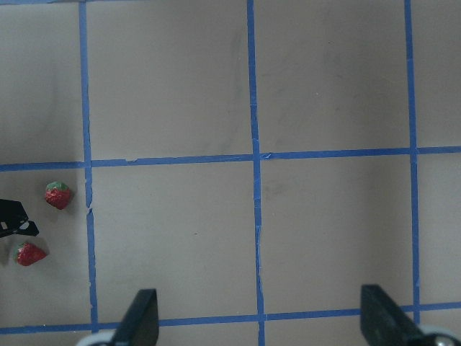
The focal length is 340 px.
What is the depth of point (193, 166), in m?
0.49
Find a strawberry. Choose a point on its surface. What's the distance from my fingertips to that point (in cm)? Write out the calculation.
Where the fingertips would meet: pixel (256, 294), depth ≈ 16.0 cm
Strawberry: pixel (58, 191), depth ≈ 45.5 cm
Forward = object depth - fingertip depth = 45.5 - 16.0 = 29.5 cm
Right of the fingertips ≈ -24.7 cm
Down from the fingertips ≈ -3.4 cm
Distance = √(forward² + right² + down²) = √(29.5² + (-24.7)² + (-3.4)²) = 38.6 cm
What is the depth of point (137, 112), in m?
0.48
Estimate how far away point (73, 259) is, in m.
0.48
